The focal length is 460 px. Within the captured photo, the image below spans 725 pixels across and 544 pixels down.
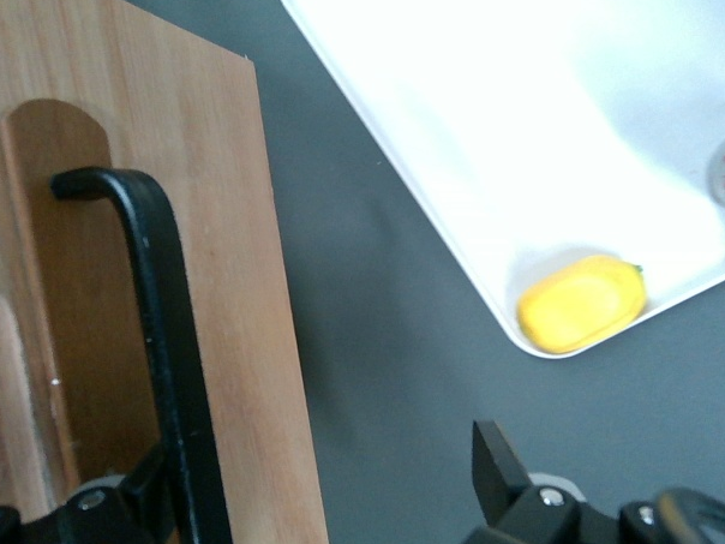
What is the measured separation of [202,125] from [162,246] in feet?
0.311

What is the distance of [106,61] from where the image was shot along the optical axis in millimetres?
150

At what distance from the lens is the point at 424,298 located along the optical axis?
0.376 meters

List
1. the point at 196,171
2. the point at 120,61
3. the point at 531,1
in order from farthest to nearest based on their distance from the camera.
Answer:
the point at 531,1 > the point at 196,171 > the point at 120,61

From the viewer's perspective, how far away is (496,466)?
111 millimetres

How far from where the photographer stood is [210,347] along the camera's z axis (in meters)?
0.176

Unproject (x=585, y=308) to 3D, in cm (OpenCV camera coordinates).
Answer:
(14.3, 2.3, 29.6)

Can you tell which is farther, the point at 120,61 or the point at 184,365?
the point at 120,61

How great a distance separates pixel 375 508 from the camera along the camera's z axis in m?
0.425

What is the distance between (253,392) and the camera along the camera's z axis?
19.5 cm

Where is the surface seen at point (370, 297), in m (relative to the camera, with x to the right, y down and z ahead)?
(0.007, 0.022, 0.396)

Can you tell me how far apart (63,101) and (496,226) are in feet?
0.927

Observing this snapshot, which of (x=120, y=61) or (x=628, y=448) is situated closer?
(x=120, y=61)

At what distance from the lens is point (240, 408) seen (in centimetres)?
18.6

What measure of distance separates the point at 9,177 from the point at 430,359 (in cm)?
31.8

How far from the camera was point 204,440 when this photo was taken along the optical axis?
11.6 cm

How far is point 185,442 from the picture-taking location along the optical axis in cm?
11.0

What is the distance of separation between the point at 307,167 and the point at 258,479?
0.906 feet

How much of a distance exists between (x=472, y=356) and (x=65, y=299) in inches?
11.87

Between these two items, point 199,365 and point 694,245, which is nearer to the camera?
point 199,365

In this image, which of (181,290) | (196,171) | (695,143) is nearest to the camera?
(181,290)

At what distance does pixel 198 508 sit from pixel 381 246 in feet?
0.953

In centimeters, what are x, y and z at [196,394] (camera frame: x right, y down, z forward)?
(-4.2, 3.1, 11.5)
